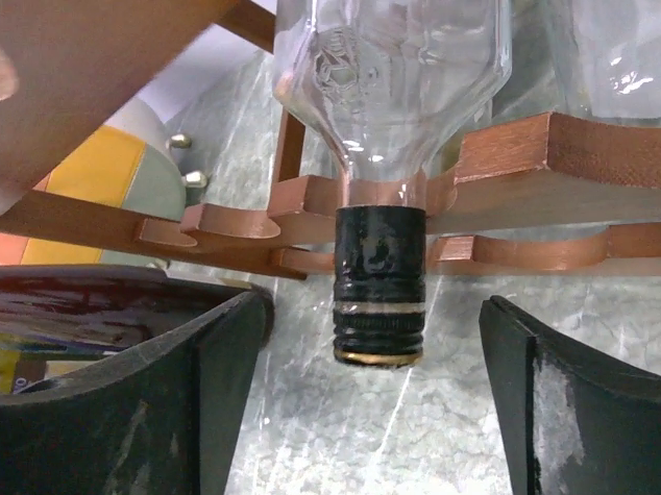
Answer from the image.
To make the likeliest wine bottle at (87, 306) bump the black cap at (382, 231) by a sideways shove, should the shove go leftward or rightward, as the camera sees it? Rightward
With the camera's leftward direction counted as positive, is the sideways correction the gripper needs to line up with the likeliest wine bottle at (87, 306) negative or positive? Positive
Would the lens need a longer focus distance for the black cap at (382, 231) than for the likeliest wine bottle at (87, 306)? No
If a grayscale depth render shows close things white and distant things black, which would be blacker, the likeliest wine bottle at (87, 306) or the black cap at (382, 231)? The likeliest wine bottle
